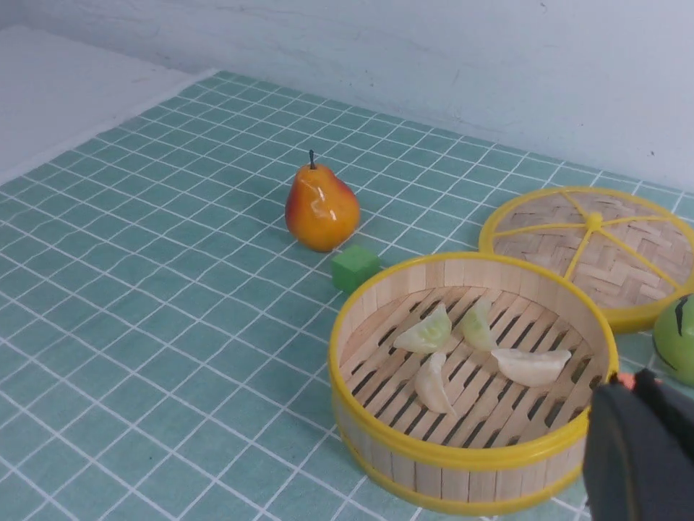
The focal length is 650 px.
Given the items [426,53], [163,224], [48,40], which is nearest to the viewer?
[163,224]

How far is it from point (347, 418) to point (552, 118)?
0.521m

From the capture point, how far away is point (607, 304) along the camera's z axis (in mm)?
597

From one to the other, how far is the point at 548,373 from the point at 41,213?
25.87 inches

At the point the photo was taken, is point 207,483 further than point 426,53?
No

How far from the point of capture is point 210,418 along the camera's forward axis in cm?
55.7

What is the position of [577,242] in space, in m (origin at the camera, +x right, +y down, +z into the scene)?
(0.229, -0.018, 0.646)

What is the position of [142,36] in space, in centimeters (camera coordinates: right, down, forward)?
(-37.9, -41.5, 124.4)

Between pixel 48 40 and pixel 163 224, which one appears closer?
pixel 163 224

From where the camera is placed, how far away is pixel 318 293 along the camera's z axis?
0.673 m

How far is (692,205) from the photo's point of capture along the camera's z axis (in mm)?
742

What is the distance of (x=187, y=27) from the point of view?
3.784ft

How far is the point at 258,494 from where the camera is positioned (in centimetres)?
49.3

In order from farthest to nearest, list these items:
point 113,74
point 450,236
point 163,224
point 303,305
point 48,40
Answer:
point 48,40
point 113,74
point 163,224
point 450,236
point 303,305

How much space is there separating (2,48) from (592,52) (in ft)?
3.821

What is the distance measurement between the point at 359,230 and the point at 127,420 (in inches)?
12.85

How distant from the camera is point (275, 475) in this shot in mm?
506

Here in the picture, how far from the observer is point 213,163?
3.006ft

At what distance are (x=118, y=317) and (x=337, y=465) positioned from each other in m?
0.295

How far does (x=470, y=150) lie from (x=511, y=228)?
22.2cm

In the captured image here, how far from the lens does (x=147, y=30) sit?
4.001ft

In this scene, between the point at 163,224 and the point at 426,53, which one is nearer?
the point at 163,224

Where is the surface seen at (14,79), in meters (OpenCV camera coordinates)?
(-0.597, -0.324, 1.213)
